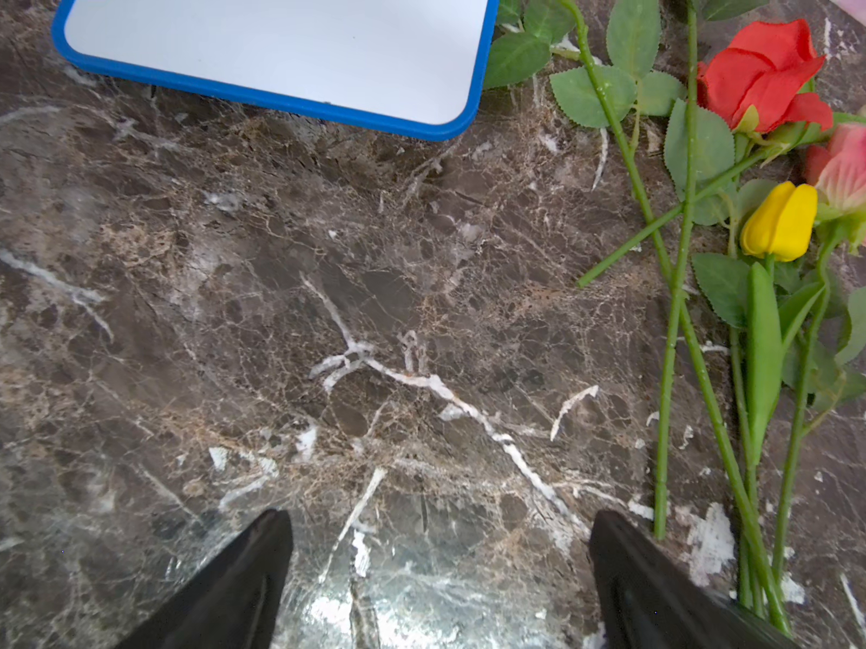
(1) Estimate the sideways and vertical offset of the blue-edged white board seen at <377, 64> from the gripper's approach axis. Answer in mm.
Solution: left: 30 mm; up: 114 mm
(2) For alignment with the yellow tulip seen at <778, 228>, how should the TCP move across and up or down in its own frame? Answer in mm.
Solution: right: 208 mm; up: 36 mm
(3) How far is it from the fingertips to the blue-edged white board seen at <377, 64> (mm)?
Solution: 191 mm
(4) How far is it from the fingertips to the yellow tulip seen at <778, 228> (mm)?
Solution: 266 mm
